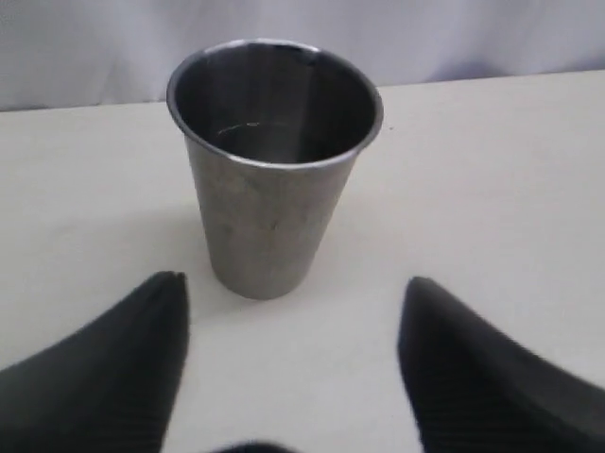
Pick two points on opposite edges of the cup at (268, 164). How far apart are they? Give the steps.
Real size ≈ 7.9 cm
Edges: (195, 185), (374, 136)
Size in the image = √((374 - 195)² + (185 - 136)²) = 186 px
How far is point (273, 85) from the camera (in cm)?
23.3
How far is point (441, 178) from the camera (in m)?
0.360
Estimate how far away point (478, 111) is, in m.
0.425
